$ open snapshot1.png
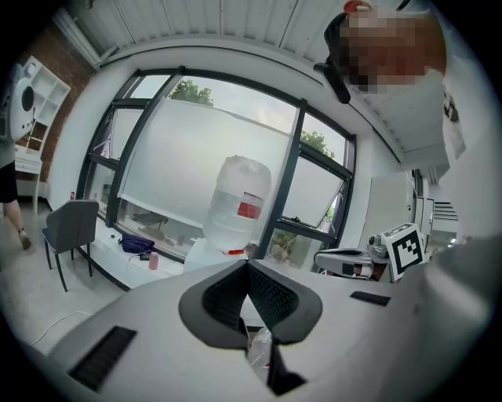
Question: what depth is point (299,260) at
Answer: 131.3 cm

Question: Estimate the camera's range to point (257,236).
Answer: 109.8 cm

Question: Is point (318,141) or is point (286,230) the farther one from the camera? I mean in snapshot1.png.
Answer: Point (318,141)

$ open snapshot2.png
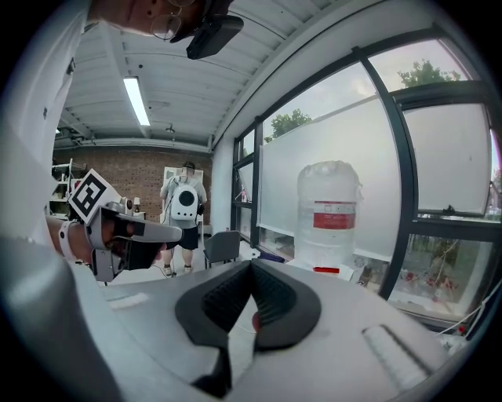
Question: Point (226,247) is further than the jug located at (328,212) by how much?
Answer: 93.0 cm

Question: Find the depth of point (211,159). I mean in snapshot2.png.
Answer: 331.9 cm

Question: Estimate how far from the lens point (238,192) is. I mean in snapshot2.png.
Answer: 254.4 cm

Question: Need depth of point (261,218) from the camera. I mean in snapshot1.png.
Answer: 109.7 cm

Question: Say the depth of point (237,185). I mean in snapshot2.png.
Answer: 255.5 cm

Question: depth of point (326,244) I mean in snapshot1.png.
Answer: 128.1 cm

